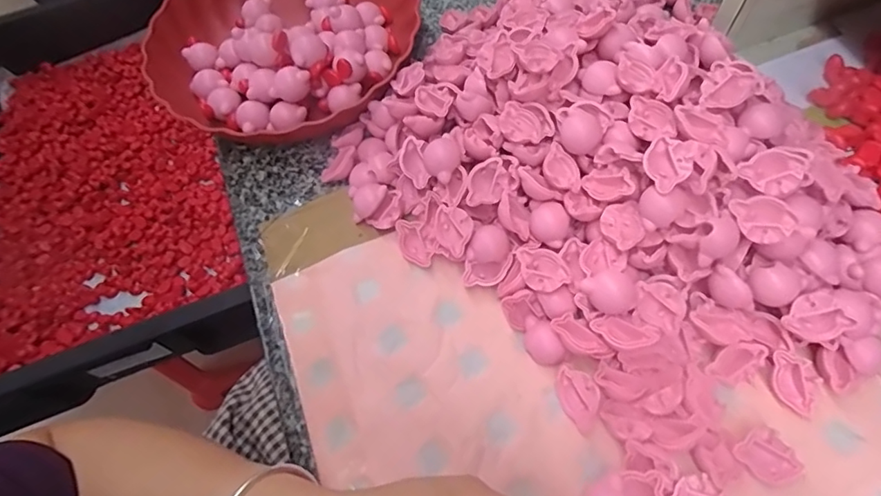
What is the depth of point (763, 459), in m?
0.29
